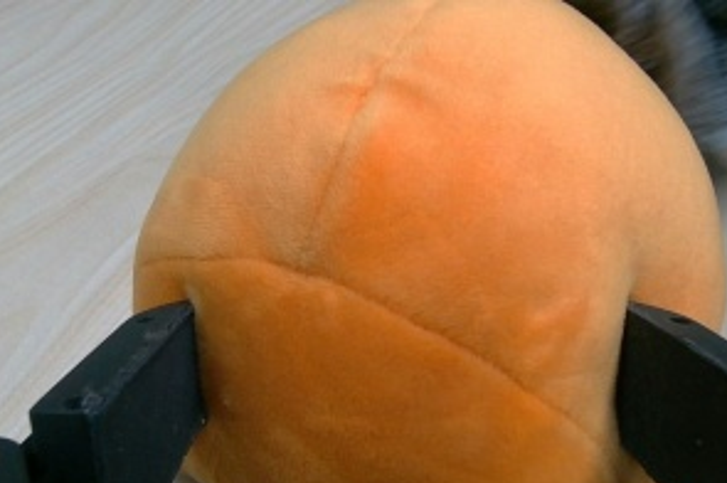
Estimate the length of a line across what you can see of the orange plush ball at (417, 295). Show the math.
Real size ~ 11.0 cm
Edges: (134, 295), (723, 295)
Apparent size = 723 - 134 = 589 px
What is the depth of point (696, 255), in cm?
9.4
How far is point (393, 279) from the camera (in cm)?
7.7
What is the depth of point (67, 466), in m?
0.06
